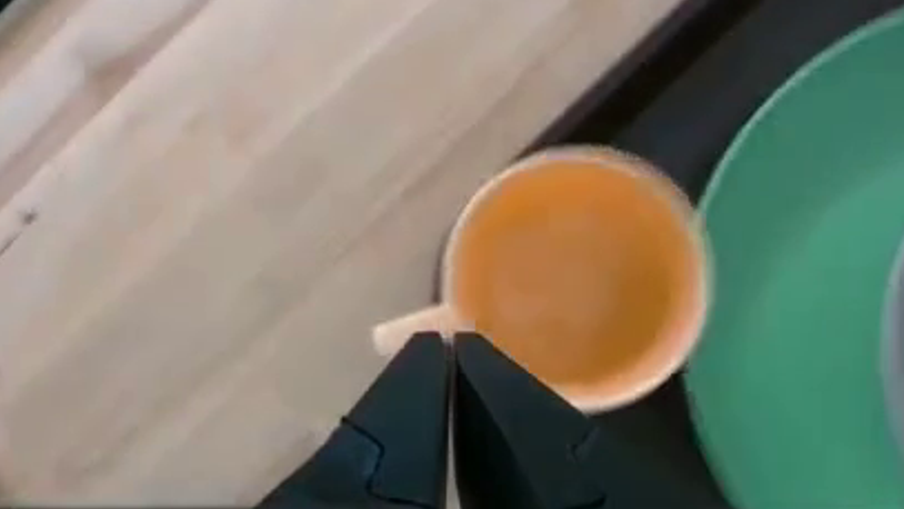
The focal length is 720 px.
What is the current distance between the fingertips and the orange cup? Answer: Approx. 160 millimeters
